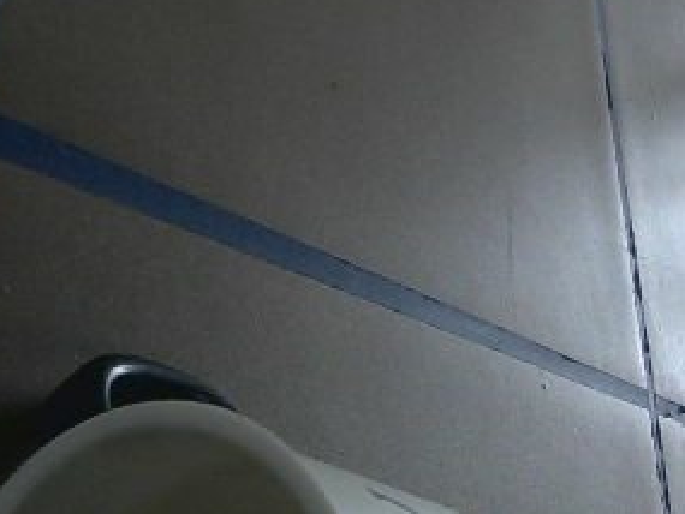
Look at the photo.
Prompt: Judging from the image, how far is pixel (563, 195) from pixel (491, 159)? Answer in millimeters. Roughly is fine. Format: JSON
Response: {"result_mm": 71}

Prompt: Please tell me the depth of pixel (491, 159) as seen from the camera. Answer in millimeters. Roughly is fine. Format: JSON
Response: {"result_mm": 458}

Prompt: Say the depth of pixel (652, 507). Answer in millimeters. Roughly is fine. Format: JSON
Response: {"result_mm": 527}

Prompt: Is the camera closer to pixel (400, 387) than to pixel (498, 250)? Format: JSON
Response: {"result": true}

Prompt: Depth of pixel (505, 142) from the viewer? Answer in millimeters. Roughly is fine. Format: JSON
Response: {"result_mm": 473}

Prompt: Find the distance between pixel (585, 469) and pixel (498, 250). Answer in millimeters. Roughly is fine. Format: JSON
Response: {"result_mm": 104}

